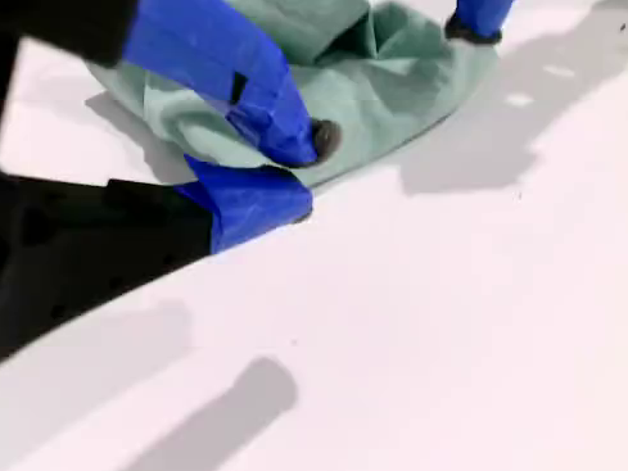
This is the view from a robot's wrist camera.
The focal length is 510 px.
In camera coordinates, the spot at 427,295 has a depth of 12.4 centimeters.
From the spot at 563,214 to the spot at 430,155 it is 4.5 centimeters.
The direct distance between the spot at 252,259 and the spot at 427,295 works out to 4.7 centimeters.
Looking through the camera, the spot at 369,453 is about 9.7 centimeters away.
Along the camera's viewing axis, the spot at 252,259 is 13.7 centimeters out.
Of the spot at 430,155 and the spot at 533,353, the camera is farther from the spot at 430,155.
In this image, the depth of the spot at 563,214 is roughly 13.9 centimeters.
